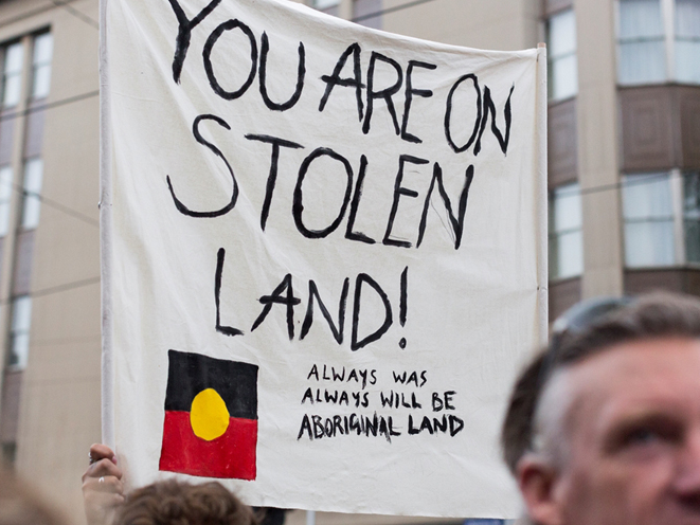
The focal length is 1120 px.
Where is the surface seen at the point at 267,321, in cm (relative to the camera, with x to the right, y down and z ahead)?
(-24, 17, 325)

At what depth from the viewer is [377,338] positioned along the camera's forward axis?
3.40m

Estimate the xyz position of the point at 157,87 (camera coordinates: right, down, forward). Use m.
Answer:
(-0.56, -0.51, 3.26)

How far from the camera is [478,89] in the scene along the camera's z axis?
12.7 ft

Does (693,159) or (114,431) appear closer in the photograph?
(114,431)

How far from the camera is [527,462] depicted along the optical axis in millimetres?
1607

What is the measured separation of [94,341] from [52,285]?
1869mm

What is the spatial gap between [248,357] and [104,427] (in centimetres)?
51

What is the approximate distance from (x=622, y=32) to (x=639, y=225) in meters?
3.05

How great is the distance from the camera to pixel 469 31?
13.2 m

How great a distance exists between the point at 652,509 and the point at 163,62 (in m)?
2.28

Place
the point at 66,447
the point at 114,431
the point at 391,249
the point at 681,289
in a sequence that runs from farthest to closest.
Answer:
the point at 66,447, the point at 681,289, the point at 391,249, the point at 114,431

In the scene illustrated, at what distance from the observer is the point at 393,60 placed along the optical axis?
12.3 feet

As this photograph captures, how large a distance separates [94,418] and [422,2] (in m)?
12.6

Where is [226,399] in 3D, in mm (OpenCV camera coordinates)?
(-342, 379, 3105)

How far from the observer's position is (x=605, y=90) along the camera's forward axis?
16.8 m

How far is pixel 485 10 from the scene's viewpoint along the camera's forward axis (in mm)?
13139

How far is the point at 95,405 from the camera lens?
20.9m

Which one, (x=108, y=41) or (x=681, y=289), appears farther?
(x=681, y=289)

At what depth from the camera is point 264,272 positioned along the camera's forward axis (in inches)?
130

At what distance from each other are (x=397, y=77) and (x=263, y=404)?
1.22m

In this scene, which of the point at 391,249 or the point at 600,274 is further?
the point at 600,274

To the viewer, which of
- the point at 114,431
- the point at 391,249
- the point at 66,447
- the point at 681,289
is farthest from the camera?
the point at 66,447
